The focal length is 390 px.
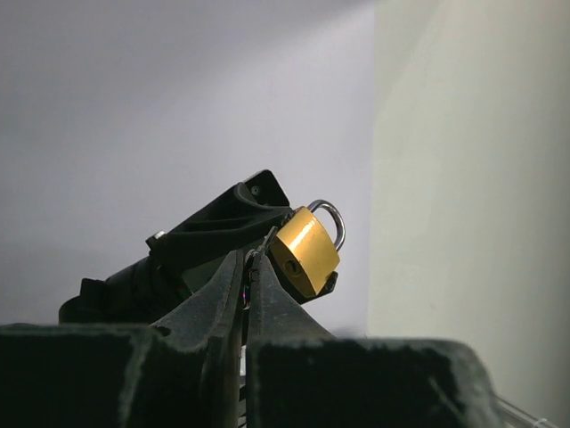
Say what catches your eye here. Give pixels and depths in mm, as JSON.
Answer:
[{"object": "key", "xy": [267, 239], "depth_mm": 185}]

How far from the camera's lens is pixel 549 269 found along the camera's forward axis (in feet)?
4.476

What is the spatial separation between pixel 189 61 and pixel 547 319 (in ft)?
4.817

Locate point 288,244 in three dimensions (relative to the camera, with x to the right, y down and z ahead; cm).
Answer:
(0.1, 1.5, 18.3)

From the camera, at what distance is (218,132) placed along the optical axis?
2.457ft

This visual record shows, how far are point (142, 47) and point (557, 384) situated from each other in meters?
1.785

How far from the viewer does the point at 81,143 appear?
649mm

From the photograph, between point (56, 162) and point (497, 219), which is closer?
point (56, 162)

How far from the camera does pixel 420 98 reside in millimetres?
1021

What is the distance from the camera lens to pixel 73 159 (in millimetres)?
646

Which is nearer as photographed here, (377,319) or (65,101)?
(65,101)

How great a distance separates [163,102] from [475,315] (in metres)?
1.127

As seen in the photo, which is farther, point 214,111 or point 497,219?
point 497,219

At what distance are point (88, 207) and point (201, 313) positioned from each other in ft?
2.184

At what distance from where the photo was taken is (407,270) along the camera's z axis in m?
1.092

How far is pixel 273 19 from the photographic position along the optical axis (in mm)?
775

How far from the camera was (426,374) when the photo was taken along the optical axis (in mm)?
32

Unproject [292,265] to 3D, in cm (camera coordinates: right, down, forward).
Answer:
(0.3, 2.5, 18.7)
